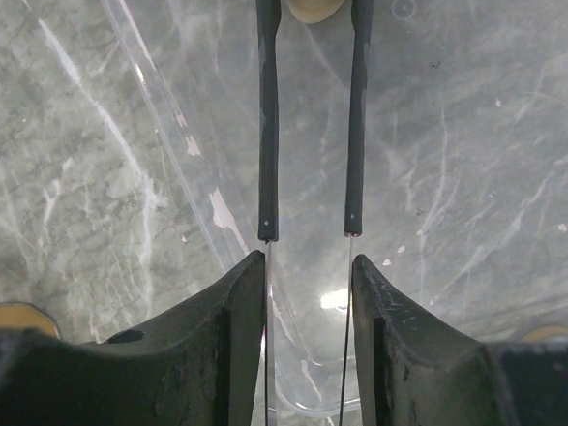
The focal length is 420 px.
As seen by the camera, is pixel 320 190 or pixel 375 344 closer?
pixel 375 344

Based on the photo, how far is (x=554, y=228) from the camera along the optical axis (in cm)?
20.4

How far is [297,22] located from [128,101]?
92 mm

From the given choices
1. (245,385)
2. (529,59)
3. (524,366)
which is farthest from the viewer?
(529,59)

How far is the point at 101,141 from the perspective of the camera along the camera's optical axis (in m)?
0.22

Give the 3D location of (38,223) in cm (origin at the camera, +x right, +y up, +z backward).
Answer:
(-13.4, -0.6, -24.3)

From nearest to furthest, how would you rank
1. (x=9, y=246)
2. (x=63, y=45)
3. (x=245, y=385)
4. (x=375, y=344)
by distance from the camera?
(x=375, y=344), (x=245, y=385), (x=63, y=45), (x=9, y=246)

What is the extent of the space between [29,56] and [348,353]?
228mm

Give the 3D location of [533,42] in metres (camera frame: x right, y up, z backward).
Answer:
(0.114, 0.078, -0.179)

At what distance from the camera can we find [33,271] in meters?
0.25

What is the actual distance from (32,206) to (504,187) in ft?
0.82

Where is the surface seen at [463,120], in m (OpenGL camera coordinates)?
(0.087, 0.045, -0.194)

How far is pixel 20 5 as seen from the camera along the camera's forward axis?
0.21 m

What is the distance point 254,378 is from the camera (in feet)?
0.38

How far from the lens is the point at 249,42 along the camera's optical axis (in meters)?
0.20

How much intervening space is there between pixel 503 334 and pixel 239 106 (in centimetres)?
19.1

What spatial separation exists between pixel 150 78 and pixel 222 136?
1.69 inches

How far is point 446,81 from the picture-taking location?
0.19 meters

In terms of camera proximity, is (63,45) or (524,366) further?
(63,45)

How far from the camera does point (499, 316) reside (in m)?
0.22

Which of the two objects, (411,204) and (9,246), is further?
(9,246)

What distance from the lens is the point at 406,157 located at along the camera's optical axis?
0.667ft

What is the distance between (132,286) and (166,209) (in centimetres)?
5.3
